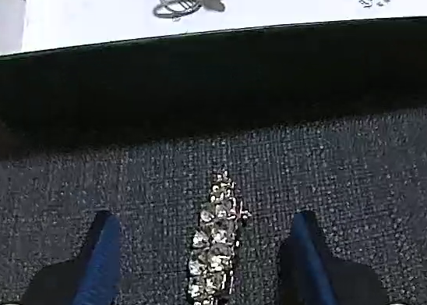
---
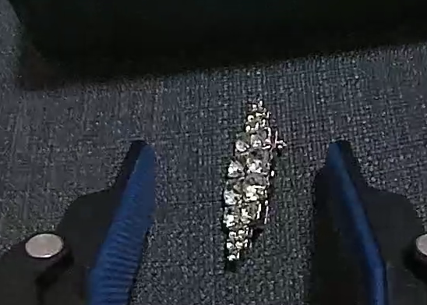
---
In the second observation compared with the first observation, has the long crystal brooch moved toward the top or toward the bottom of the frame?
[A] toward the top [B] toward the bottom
A
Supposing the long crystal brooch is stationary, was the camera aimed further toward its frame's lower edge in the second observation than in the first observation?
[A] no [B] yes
B
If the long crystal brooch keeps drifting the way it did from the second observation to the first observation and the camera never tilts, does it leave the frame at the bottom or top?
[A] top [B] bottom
B
